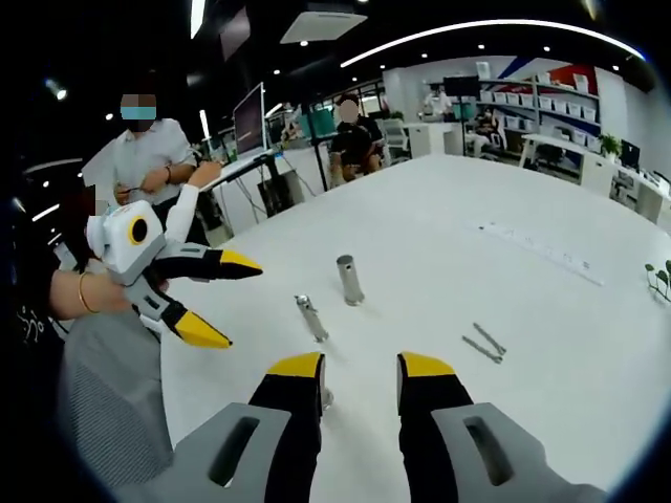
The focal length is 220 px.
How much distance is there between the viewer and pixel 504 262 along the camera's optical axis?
27.8 cm

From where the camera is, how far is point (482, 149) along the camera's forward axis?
10.722ft

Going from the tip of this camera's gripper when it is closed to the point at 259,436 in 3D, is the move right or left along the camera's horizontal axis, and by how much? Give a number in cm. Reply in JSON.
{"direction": "left", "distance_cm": 3.1}

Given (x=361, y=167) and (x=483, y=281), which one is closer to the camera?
(x=483, y=281)

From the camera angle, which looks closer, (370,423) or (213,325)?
(370,423)

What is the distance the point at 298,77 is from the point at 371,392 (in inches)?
84.13

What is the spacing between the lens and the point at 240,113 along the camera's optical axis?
26.78 inches

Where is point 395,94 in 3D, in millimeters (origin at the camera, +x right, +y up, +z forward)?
(1133, 3898, 4259)

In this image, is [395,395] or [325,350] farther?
[325,350]

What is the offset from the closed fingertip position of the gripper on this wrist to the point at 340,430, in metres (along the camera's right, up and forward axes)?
(-0.012, -0.092, 0.027)

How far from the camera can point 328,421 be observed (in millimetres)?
161

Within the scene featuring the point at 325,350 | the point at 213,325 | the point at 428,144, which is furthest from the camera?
the point at 428,144

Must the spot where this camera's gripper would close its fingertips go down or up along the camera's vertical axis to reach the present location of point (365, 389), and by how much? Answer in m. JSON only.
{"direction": "down", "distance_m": 0.064}

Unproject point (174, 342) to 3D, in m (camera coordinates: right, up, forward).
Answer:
(-0.290, -0.143, 0.266)

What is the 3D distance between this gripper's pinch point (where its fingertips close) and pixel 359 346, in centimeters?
10.8

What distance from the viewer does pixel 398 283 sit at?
29.5cm

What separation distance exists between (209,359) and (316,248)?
268 mm

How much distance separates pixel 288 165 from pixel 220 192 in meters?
0.699

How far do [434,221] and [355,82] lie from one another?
564.6 cm

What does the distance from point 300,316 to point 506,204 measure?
50.1cm

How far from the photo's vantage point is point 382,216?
470 millimetres

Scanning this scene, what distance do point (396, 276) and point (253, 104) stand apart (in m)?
0.730

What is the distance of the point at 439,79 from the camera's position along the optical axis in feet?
11.995

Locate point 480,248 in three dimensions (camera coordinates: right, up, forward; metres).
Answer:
(0.214, 0.012, 0.317)

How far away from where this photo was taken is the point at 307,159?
199.4cm

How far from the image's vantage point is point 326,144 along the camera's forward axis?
2.001 m

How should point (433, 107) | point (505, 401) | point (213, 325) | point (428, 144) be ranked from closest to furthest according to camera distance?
point (505, 401) < point (213, 325) < point (428, 144) < point (433, 107)
